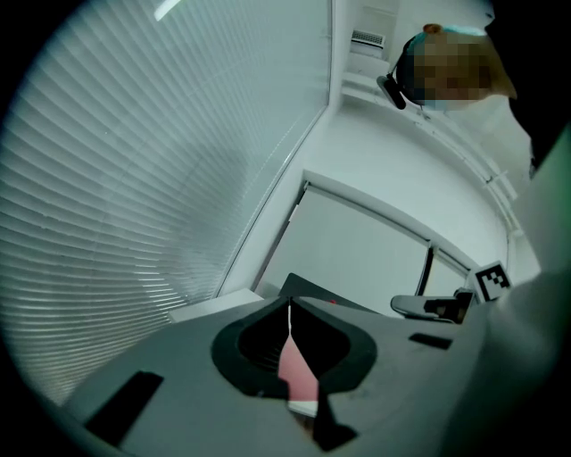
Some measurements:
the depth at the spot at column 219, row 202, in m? approx. 0.450m
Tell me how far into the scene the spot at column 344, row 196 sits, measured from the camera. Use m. approx. 1.105m
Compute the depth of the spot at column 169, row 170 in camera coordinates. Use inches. approx. 9.6in
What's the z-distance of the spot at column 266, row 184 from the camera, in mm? approx. 689mm
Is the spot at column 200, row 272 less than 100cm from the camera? yes
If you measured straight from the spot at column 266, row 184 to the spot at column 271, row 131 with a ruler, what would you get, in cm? approx. 26.3cm
